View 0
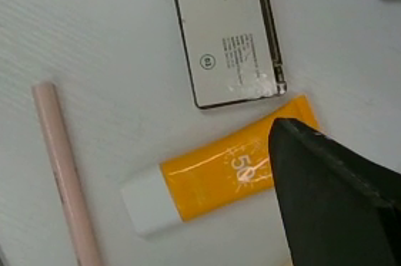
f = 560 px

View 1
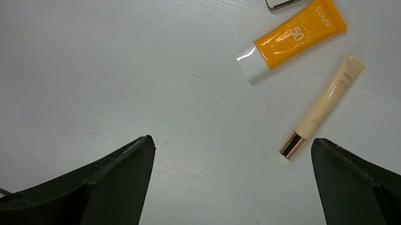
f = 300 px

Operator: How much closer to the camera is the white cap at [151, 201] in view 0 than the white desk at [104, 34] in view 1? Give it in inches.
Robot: 2.0 inches
